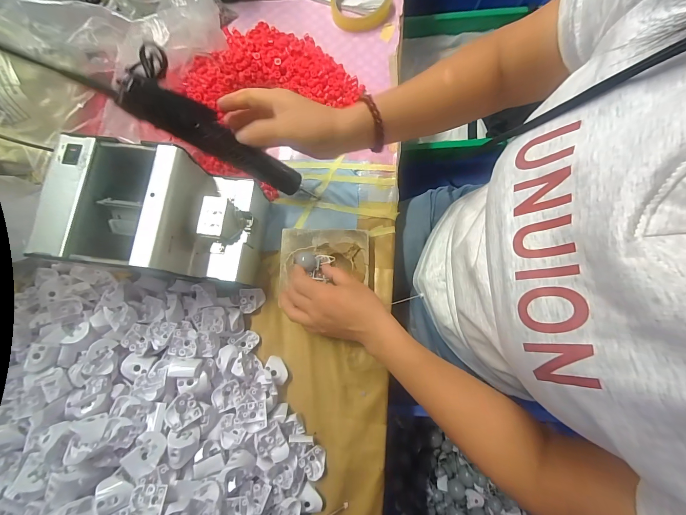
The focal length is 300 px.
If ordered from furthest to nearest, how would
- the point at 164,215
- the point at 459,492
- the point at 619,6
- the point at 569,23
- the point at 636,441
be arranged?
the point at 459,492 → the point at 164,215 → the point at 569,23 → the point at 619,6 → the point at 636,441

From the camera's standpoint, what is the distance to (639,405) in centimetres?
14.3

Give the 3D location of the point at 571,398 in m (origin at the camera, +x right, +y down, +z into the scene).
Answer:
(0.130, 0.080, 0.171)

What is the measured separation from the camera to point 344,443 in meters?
0.372

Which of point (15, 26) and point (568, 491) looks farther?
point (15, 26)

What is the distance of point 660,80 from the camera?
0.150m

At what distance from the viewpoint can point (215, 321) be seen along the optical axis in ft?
1.253

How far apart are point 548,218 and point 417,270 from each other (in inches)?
9.47

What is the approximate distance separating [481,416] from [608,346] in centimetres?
15.2

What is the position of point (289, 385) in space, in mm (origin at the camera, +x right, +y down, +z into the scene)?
(-69, 167, 391)

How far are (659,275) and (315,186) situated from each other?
1.199 ft

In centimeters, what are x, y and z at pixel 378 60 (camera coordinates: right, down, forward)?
(5.6, -31.5, 47.9)

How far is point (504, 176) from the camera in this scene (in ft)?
0.736

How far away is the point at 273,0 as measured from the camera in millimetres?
511

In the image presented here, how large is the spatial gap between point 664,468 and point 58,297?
0.597 m

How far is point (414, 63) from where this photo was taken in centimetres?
85.2

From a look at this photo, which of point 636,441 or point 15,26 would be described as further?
point 15,26

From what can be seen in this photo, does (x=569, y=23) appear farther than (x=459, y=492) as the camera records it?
No

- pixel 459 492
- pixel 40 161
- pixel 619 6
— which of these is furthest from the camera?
pixel 459 492

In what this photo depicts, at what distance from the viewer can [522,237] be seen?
0.204 metres

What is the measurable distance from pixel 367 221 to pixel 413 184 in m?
0.454

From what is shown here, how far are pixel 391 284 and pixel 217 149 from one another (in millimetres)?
268

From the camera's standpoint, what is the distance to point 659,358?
141 mm
